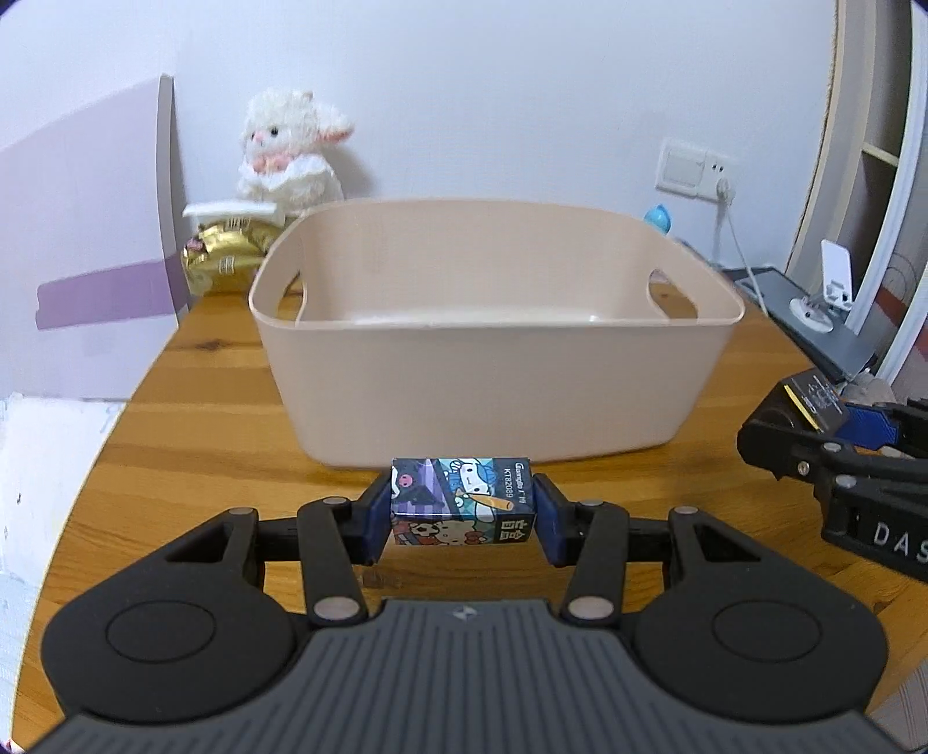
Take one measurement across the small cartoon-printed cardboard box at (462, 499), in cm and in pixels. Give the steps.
Real size ≈ 3.0 cm
Opposite edges: (462, 458), (462, 546)
Size in pixels = 546 − 458 = 88 px
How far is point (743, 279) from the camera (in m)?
0.656
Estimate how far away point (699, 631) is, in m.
0.049
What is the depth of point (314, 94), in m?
0.495
